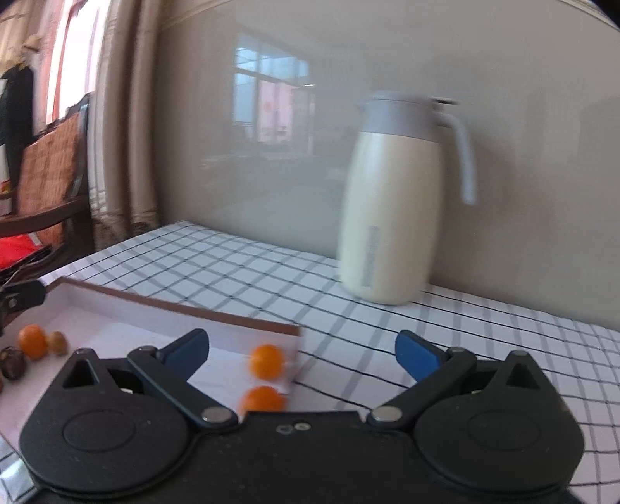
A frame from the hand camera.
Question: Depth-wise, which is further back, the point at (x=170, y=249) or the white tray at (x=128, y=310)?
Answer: the point at (x=170, y=249)

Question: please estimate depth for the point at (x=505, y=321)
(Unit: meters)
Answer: 0.341 m

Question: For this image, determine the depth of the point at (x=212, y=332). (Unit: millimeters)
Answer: 273 mm

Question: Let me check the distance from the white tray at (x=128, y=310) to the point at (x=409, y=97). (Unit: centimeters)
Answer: 40.8 cm

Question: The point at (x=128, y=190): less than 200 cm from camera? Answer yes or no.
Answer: yes

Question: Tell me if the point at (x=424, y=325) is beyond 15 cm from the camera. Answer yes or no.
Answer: yes

